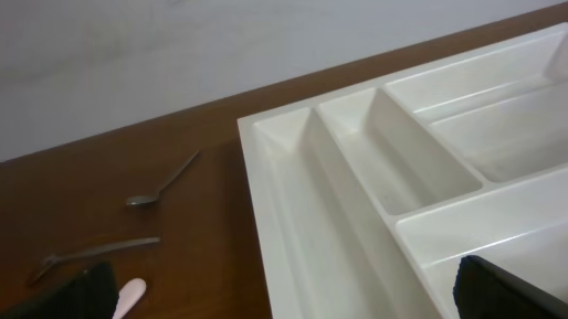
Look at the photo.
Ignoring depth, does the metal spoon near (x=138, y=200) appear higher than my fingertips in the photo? Yes
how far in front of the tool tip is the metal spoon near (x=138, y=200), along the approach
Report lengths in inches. 11.1 inches
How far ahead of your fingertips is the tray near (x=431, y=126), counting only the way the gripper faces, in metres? 0.262 metres
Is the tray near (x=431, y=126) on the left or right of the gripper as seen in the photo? Right
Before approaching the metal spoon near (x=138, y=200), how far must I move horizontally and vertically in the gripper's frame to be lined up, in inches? Left by 7.0 inches, down by 6.6 inches
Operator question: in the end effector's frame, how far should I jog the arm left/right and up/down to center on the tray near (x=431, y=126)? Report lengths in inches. Right by 5.6 inches, down by 2.5 inches
